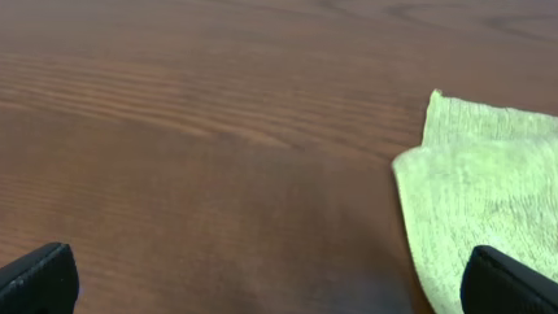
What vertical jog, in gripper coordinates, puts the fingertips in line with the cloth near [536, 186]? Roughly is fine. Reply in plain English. The gripper should go 10 centimetres down.
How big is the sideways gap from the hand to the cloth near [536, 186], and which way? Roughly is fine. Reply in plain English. That's 19 centimetres to the right.
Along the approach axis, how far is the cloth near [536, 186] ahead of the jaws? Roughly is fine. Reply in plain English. Looks like 17 centimetres.
